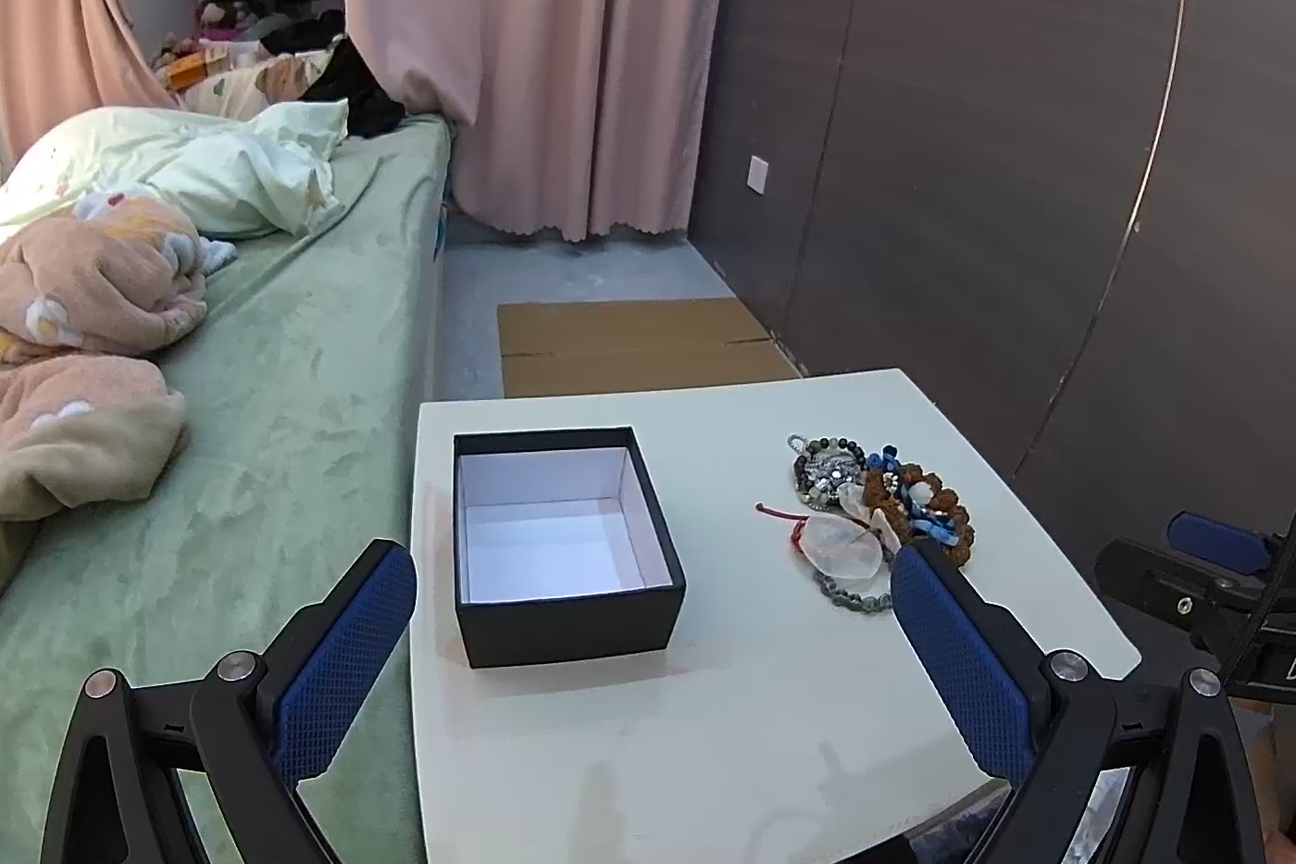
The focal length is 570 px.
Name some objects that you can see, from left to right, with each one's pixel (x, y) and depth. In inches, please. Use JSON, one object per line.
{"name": "black open box", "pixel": [564, 549], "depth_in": 12.5}
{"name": "brown cardboard sheet", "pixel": [576, 348], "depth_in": 51.6}
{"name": "translucent white pendant", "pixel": [838, 547], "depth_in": 13.0}

